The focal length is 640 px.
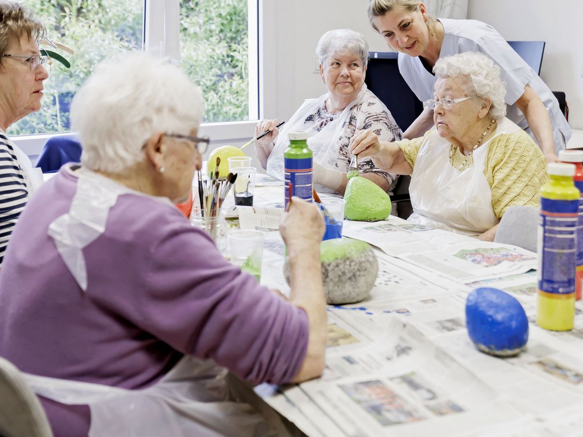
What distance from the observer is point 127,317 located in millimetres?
915

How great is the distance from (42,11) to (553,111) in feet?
8.33

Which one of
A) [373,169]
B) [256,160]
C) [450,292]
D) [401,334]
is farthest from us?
[256,160]

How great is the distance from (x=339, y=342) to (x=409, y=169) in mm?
1394

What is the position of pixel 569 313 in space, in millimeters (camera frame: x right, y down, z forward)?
(473, 162, 1077)

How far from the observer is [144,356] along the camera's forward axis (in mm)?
973

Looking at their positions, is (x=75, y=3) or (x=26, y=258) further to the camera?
(x=75, y=3)

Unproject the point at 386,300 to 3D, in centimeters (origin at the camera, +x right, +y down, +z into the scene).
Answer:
(19, 16, 127)

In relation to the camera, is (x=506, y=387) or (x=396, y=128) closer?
(x=506, y=387)

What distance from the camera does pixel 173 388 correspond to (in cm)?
101

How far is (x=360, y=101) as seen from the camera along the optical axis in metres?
2.65

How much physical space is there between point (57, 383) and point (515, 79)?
6.48ft

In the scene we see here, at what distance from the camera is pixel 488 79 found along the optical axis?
2.05 meters

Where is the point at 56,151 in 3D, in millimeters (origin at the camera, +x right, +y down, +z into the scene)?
(-1041, -296, 2834)

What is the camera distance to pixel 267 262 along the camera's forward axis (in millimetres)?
1529

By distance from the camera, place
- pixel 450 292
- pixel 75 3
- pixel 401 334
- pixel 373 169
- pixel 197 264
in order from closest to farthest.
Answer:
pixel 197 264
pixel 401 334
pixel 450 292
pixel 373 169
pixel 75 3

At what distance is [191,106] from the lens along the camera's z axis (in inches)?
39.5

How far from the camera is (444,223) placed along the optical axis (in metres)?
2.14

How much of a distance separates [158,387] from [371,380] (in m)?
0.33

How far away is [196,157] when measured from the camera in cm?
104

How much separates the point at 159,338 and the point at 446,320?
52 centimetres

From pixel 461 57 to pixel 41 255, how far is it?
5.24ft

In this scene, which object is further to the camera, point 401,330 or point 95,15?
point 95,15
